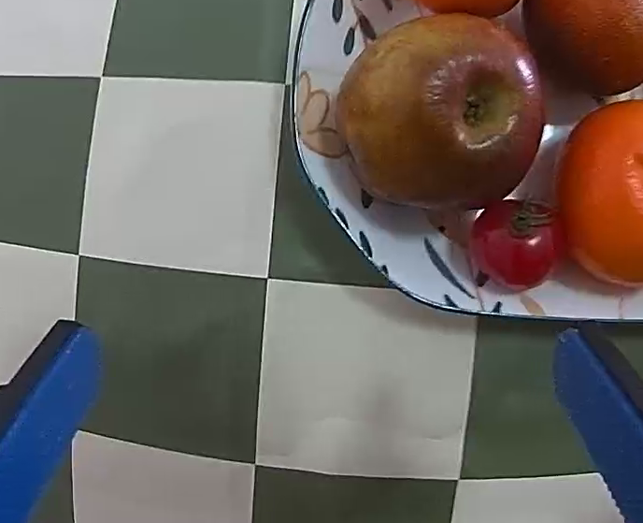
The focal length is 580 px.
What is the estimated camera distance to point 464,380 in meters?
0.209

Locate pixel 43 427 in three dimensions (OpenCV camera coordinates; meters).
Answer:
(-0.049, 0.031, 0.091)

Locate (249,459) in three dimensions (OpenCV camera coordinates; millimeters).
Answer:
(-28, 78, 214)

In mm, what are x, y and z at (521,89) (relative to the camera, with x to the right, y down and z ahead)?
(56, -46, 148)

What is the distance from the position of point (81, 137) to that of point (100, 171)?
17 mm

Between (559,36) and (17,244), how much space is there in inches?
8.77

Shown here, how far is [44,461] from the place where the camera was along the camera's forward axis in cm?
9.0

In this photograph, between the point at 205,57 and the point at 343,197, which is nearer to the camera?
the point at 343,197

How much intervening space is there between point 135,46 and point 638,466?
223 mm

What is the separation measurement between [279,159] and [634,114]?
0.127m

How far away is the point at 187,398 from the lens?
215 mm

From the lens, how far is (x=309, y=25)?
183 millimetres

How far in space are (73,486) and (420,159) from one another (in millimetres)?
196

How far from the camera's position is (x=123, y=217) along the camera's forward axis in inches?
8.51

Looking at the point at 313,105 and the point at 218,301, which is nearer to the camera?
the point at 313,105

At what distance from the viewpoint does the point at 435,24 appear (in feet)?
0.486

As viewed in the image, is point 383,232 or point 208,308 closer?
point 383,232

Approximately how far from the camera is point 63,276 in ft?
0.715

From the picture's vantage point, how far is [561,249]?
0.173 metres

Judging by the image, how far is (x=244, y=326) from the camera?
0.214m

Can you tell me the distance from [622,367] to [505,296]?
91 mm
